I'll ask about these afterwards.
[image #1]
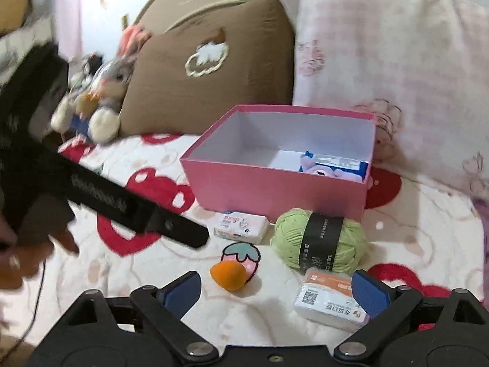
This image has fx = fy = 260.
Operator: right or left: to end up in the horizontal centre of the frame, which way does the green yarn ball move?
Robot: left
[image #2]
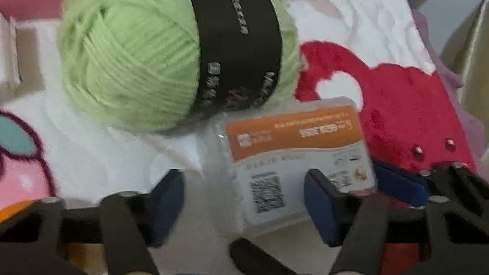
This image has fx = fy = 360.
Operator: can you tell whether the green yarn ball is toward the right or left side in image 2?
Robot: left
